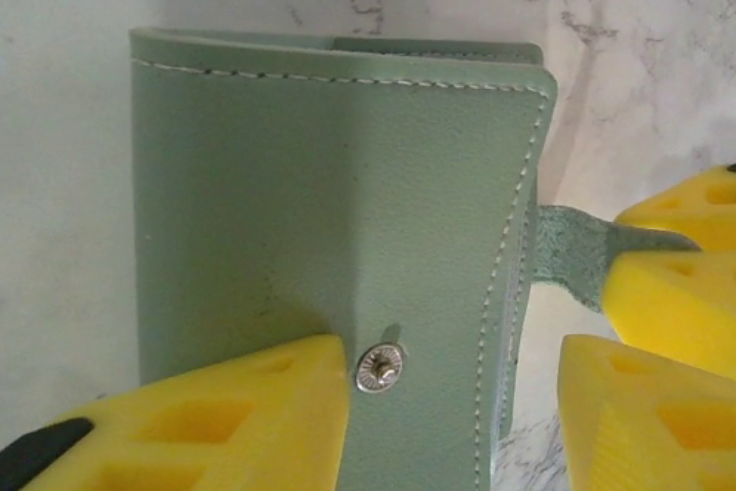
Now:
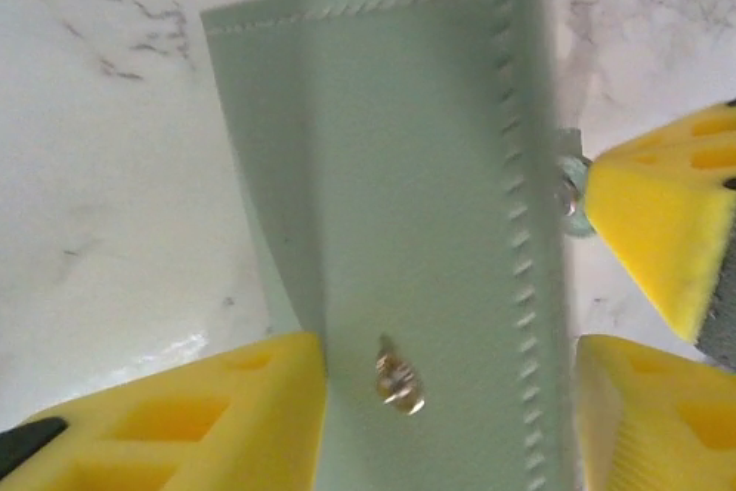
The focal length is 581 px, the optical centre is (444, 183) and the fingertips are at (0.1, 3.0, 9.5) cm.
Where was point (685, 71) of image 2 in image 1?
[705, 109]
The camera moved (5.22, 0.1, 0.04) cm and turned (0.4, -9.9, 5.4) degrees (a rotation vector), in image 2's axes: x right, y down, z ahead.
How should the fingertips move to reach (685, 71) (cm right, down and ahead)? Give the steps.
In image 1: (705, 109)
Lens distortion: small
Corrected for the turn = (705, 109) rotated by (-0.4, 9.9, -5.4) degrees = (828, 74)
Shift in x = 828 - 685 = 143 px
Pixels from centre = 828 - 444 = 384 px
Depth = (focal length * move right - pixels from centre * move ahead) / shift = (581 * 5.22 - 384 * 0.04) / 143 = (3032.82 - 15.36) / 143 = 3017.46 / 143 = 21.1 cm
Right of the camera = (x - centre x) * depth / focal length = (685 - 444) * 21.1 / 581 = 8.8 cm
Down from the camera = (y - centre y) * depth / focal length = (71 - 183) * 21.1 / 581 = -4.1 cm
Offset = (right, down, depth) - fingertips = (8.8, -4.1, 21.1) - (0.1, 3.0, 9.5) = (8.7, -7.1, 11.6) cm
Would closing now pinch that exact spot? no
